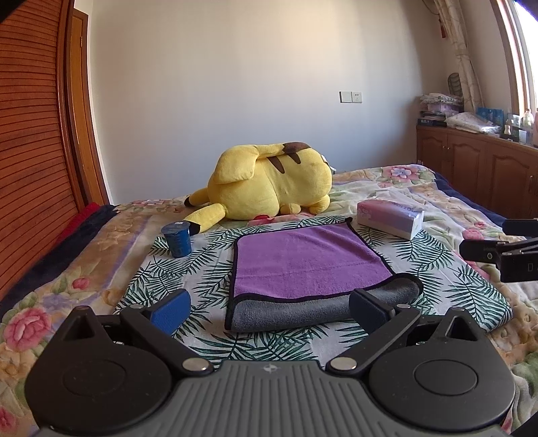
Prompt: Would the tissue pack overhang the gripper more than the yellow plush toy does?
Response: no

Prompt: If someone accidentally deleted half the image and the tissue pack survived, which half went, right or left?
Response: left

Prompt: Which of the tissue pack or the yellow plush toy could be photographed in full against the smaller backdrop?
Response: the tissue pack

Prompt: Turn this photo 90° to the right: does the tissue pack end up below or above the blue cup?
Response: below

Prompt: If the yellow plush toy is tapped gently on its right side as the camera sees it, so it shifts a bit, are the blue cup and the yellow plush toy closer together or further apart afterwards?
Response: closer together

